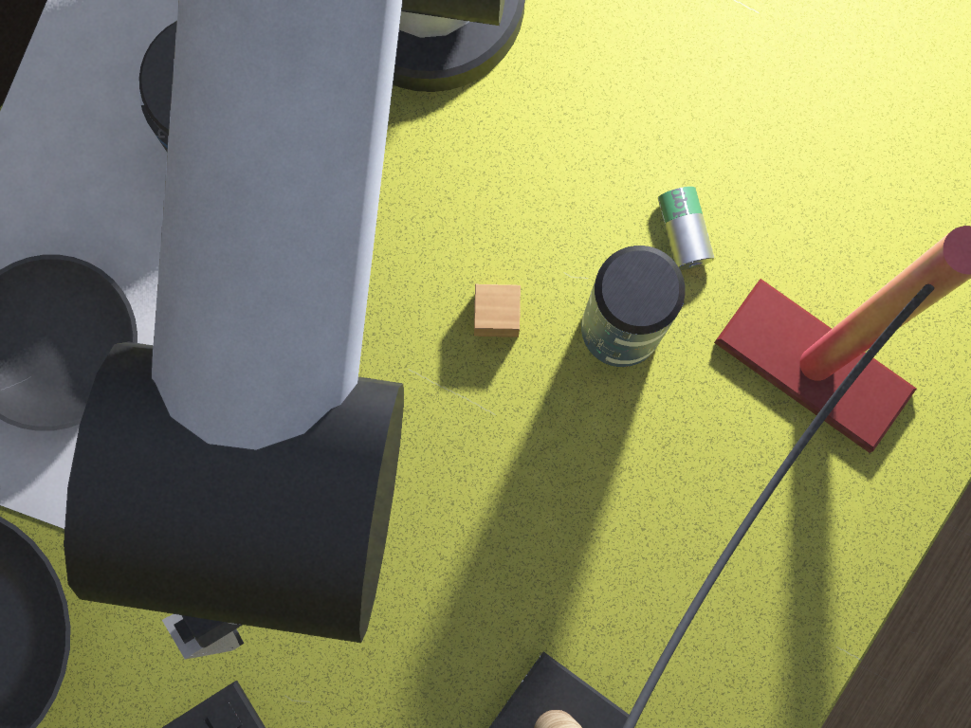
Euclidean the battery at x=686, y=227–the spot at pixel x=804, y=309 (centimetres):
9.5
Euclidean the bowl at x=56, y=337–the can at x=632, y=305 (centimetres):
38.8
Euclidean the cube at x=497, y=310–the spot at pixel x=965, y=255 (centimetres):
38.2
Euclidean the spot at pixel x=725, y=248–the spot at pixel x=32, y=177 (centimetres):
46.6
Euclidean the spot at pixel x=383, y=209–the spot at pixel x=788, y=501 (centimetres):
33.0
